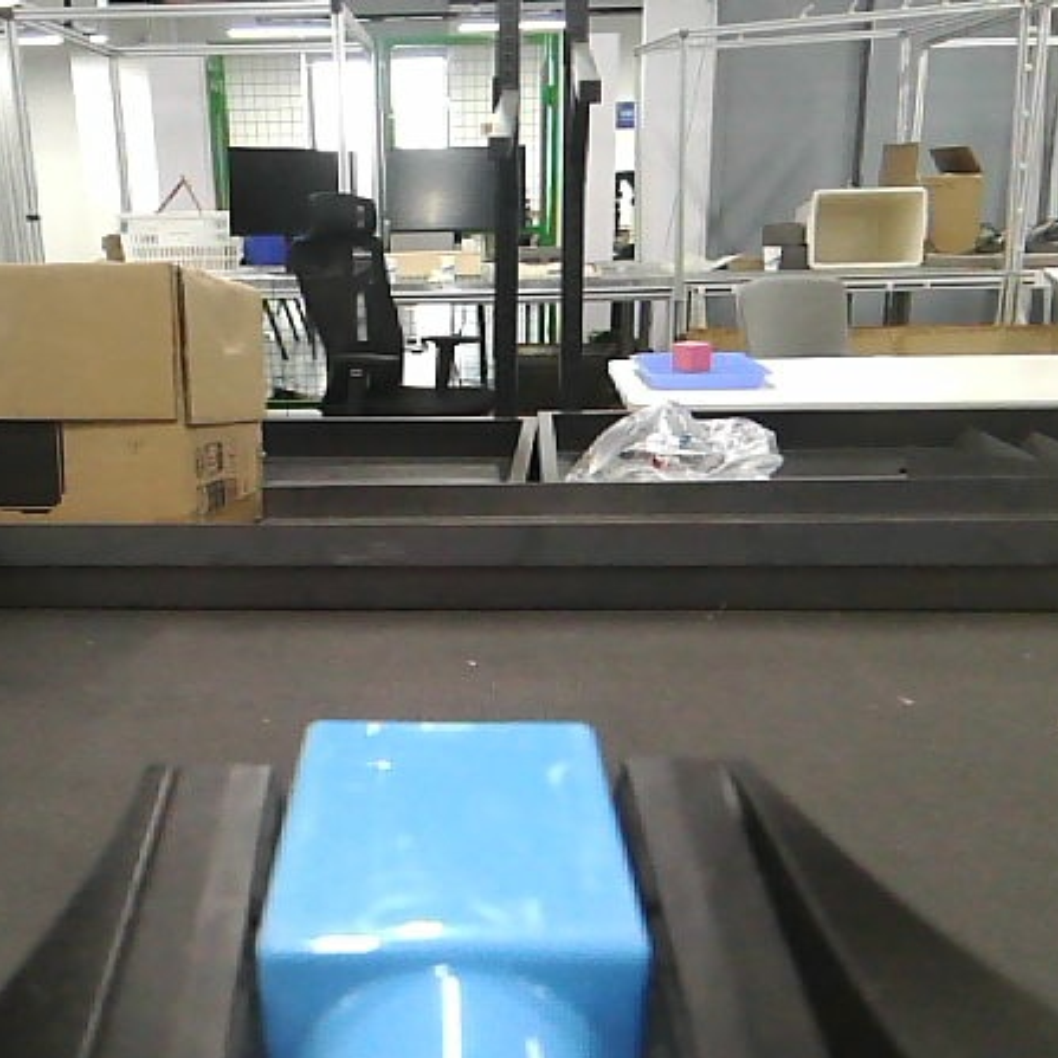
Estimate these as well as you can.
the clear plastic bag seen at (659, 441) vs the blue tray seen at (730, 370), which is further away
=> The blue tray
